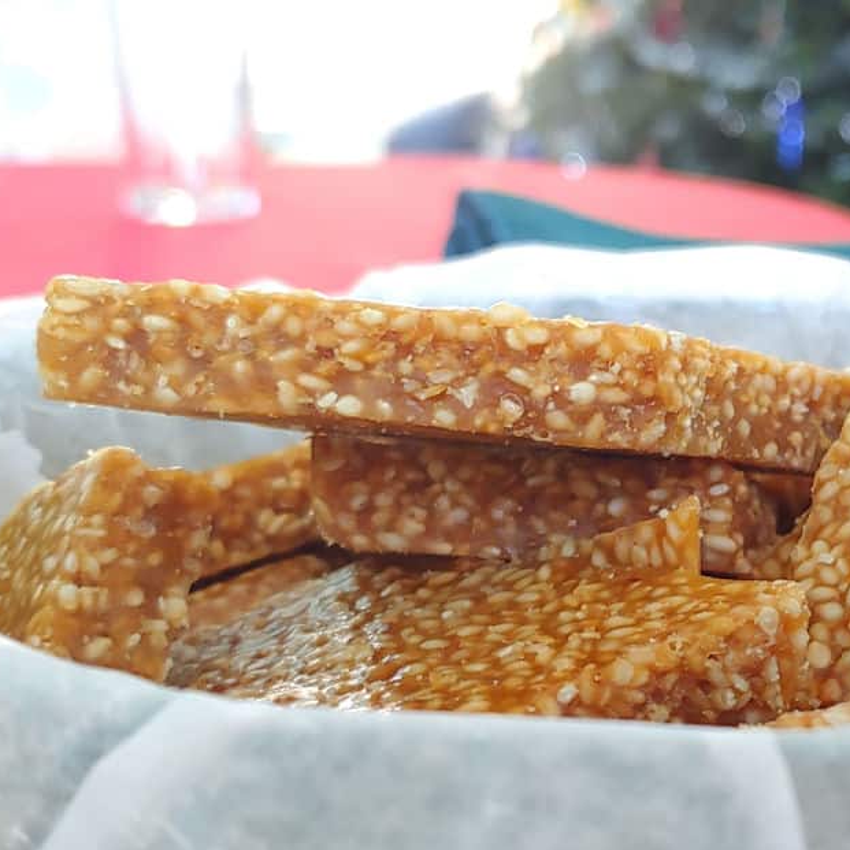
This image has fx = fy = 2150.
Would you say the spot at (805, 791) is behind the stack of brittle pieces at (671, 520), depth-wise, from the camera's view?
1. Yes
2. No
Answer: 2.
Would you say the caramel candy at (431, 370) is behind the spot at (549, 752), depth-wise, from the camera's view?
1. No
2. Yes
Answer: 2.
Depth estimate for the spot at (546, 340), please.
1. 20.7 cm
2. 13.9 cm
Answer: 1.
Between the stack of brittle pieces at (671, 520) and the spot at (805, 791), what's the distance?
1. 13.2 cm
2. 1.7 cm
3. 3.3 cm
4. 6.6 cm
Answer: 4.
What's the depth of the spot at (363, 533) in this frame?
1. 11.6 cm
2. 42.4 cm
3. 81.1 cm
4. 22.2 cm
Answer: 4.
